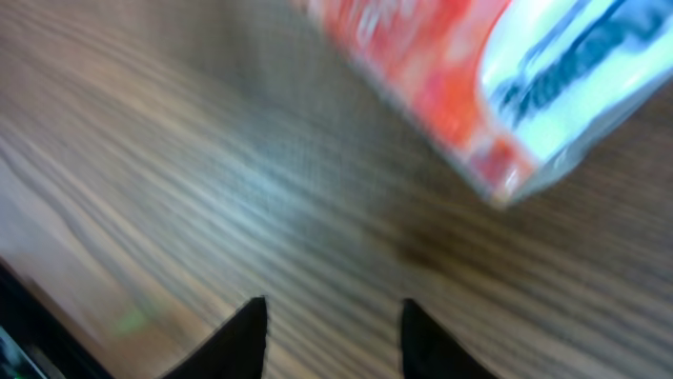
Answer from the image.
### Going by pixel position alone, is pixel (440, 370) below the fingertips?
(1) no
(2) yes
2

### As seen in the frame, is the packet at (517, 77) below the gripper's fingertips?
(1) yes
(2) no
2

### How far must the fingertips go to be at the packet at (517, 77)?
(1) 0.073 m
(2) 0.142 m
1

